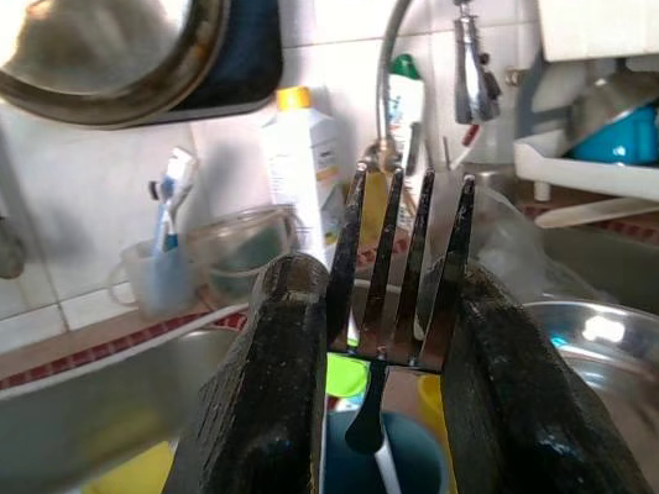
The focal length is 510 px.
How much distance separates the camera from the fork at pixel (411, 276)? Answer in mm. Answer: 99 millimeters
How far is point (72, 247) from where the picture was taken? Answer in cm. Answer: 54.9 centimeters
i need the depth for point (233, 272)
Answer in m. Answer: 0.534 meters
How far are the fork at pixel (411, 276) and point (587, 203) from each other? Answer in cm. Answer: 71.7 centimeters
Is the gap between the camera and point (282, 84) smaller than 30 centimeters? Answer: No
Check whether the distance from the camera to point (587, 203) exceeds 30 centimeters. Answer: Yes
